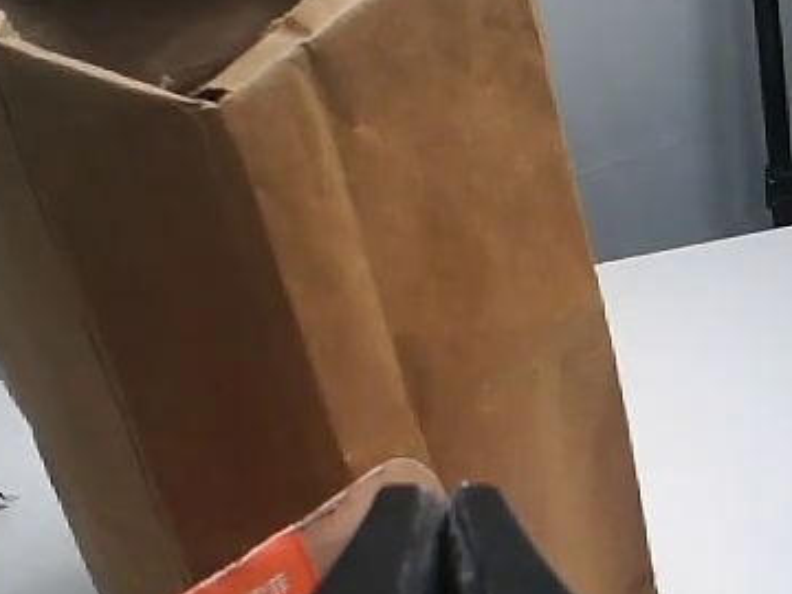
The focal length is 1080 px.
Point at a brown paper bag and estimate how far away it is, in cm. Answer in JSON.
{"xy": [238, 179], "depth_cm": 22.8}
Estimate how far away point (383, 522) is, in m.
0.10
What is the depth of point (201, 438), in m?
0.26
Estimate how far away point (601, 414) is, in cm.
33.1
